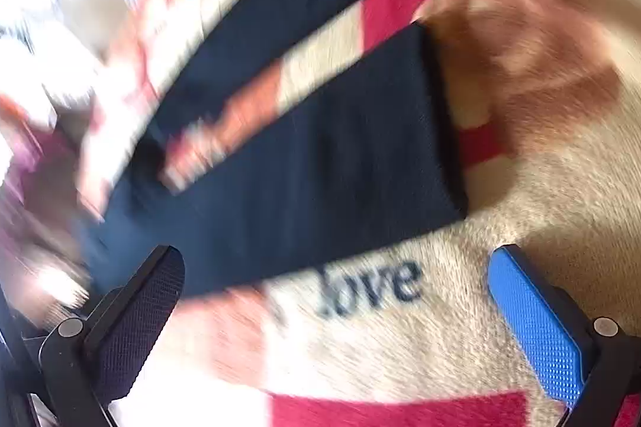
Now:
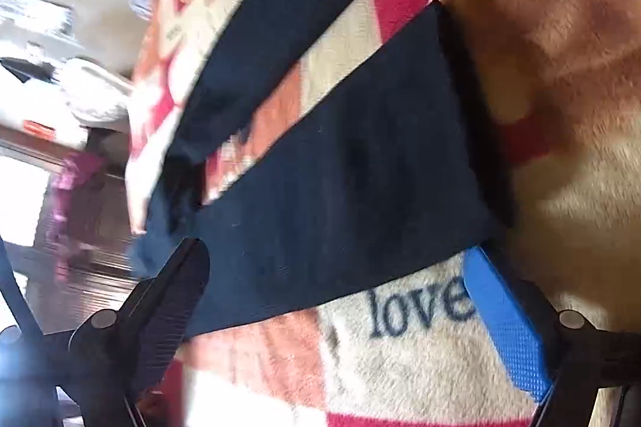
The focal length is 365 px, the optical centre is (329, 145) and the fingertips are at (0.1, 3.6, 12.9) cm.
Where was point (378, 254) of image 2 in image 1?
[339, 238]
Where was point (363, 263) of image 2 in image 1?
[318, 244]
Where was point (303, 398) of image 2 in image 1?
[246, 378]
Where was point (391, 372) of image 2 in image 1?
[337, 352]
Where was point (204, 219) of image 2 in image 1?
[164, 199]
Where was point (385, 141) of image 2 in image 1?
[354, 136]
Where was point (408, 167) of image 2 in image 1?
[375, 161]
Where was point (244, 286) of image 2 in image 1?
[197, 263]
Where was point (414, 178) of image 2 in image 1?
[376, 168]
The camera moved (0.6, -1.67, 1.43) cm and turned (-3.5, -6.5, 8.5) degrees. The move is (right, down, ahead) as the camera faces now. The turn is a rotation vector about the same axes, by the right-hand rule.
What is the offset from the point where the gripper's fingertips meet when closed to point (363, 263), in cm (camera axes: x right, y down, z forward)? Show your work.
Match in image 1: (318, 244)
Lens distortion: small
Corrected for the turn = (318, 244) rotated by (3.5, 6.5, -8.5) degrees = (372, 218)
Disparity in y = 218 - 263 = -45 px
Pixels from centre = 218 - 145 = 73 px
Depth = (focal length * move down - pixels from centre * move ahead) / disparity = (365 * (-1.67) - 73 * 1.43) / (-45) = (-609.55 - 104.39) / (-45) = -713.94 / (-45) = 15.9 cm
Right of the camera: about 1.5 cm
Down from the camera: about 5.3 cm
Offset = (right, down, depth) - fingertips = (1.5, 5.3, 15.9) - (0.1, 3.6, 12.9) = (1.4, 1.7, 3.0) cm
Between the fingers? no
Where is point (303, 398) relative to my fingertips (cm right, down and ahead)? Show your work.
Match in image 1: (246, 378)
Lens distortion: too large to triangulate
Depth: about 16.7 cm
Right of the camera: about -1.4 cm
Down from the camera: about 14.1 cm
Offset = (right, down, depth) - fingertips = (-1.4, 14.1, 16.7) - (0.1, 3.6, 12.9) = (-1.5, 10.5, 3.8) cm
Between the fingers? no
